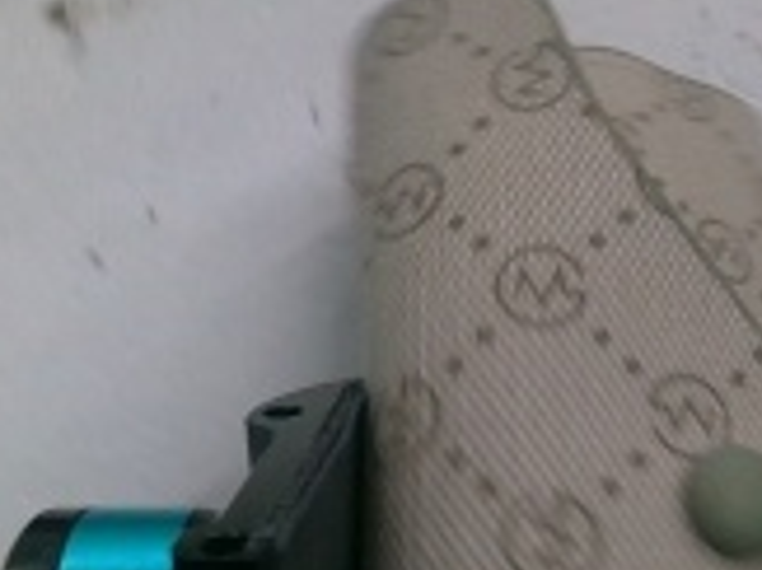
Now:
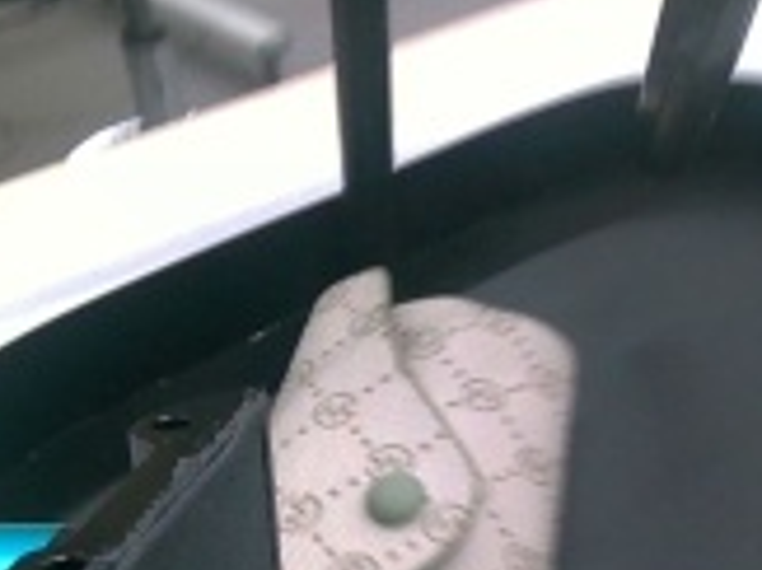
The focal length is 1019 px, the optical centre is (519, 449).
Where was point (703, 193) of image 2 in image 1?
out of view
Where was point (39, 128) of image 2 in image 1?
out of view
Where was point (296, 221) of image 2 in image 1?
out of view
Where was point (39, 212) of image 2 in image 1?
out of view
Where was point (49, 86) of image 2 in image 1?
out of view
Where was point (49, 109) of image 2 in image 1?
out of view
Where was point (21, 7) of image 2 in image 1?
out of view
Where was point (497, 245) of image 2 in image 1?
out of view
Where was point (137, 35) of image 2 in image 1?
out of view
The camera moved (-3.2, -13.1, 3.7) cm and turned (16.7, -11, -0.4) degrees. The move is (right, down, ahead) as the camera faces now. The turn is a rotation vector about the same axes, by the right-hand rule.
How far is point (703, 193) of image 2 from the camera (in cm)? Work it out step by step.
Same point in image 1: out of view, so can't triangulate
Depth ≈ 30.9 cm
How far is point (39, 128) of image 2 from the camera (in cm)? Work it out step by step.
Same point in image 1: out of view, so can't triangulate
Depth ≈ 148.9 cm
